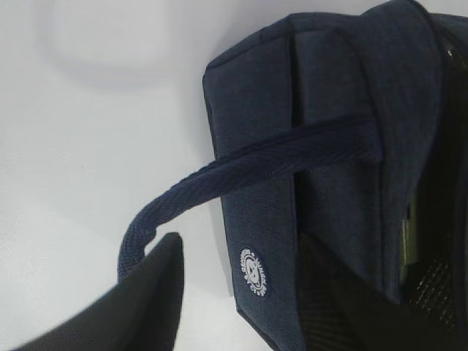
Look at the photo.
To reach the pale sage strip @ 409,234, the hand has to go right.
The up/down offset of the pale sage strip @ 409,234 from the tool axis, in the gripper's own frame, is 5.7 cm down.
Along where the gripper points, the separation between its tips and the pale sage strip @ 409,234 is 11.4 cm.
